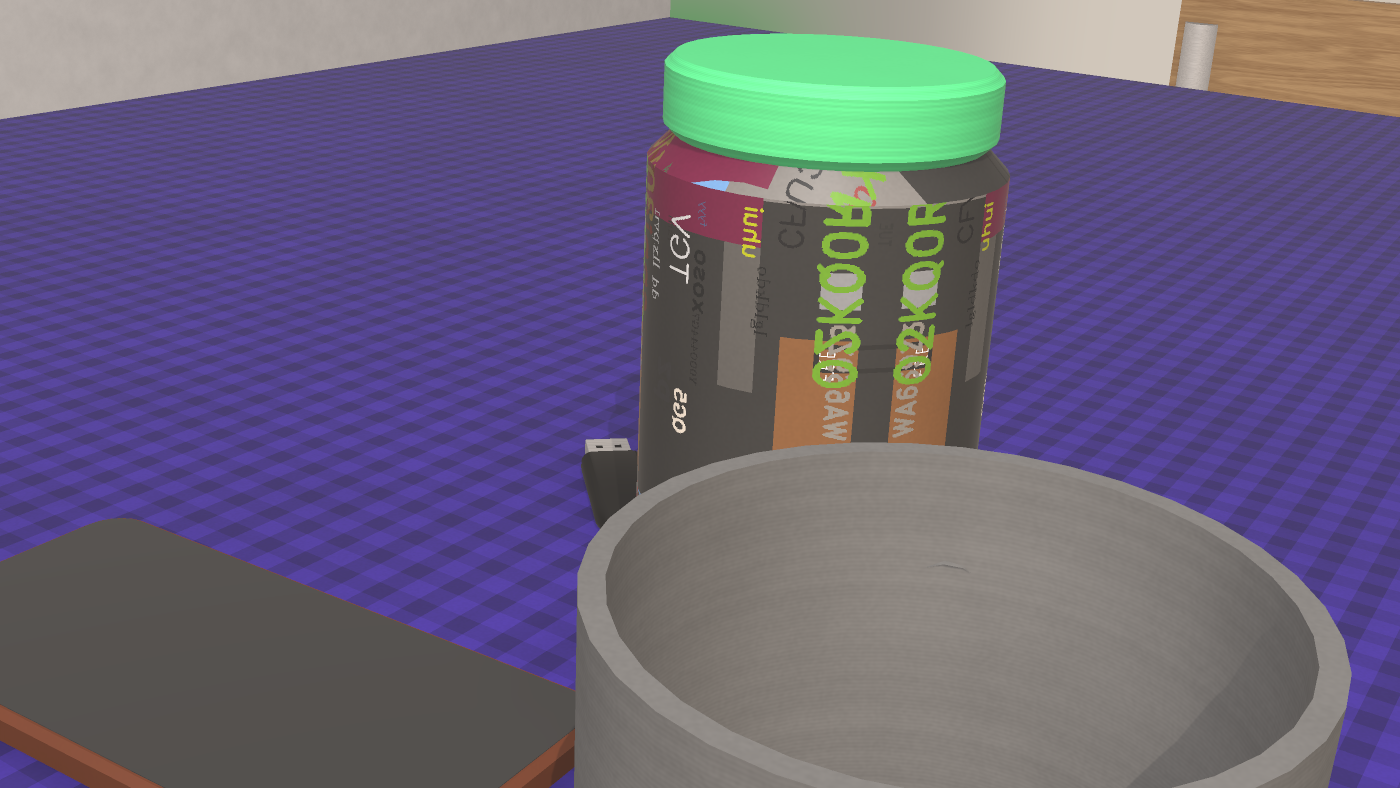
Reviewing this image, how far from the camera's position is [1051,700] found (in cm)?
20.4

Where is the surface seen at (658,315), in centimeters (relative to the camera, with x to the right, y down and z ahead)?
(-0.8, -1.5, 29.8)

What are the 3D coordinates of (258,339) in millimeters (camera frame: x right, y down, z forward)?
(-150, -18, 521)

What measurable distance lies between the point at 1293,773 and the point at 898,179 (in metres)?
0.15

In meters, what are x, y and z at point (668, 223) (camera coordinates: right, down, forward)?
(-0.006, -0.032, 0.289)

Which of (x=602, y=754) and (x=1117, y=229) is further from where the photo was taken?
(x=1117, y=229)

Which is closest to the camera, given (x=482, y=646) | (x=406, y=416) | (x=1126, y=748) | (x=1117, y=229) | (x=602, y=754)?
(x=602, y=754)

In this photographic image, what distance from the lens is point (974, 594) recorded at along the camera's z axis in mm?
204

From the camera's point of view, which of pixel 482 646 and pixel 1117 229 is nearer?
pixel 482 646

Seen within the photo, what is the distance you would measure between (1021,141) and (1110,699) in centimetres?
72.5

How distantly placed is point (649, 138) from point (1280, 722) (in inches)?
28.00

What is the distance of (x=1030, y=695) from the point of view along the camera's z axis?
206 millimetres

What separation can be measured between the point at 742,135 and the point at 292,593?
0.15 meters

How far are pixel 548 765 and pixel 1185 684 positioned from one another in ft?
0.46

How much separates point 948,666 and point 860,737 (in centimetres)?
1.7

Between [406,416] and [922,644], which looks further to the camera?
[406,416]

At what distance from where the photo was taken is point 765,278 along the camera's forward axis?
27.7 cm

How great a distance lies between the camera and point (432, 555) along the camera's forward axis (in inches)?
15.00

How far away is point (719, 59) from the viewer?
0.29 metres

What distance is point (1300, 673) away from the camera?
162 millimetres

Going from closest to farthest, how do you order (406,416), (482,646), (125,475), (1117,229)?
(482,646) → (125,475) → (406,416) → (1117,229)

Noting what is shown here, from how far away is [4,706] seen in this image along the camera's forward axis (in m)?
0.30

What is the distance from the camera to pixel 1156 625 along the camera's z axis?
190mm
